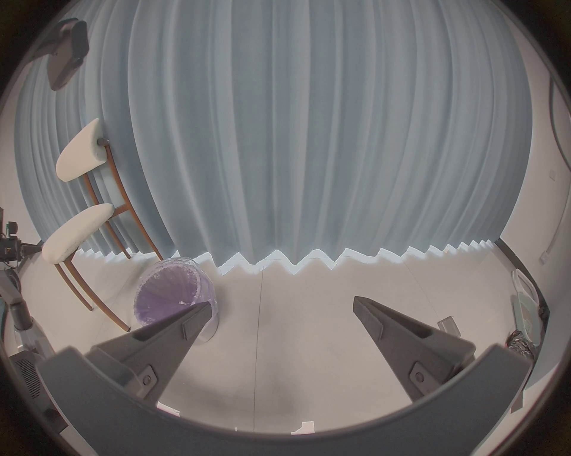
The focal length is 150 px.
> depth check: point (398, 220) vs point (348, 165), which is farther
Format: JSON
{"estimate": "point (398, 220)"}
> depth check: point (245, 302) vs point (335, 95), which is farther
Format: JSON
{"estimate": "point (245, 302)"}
> depth check: point (322, 329) vs point (308, 305), which is farther
Format: JSON
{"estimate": "point (308, 305)"}
> How far away from the viewer does point (336, 203) sit? Give it in cm. Format: JSON
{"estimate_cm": 57.0}
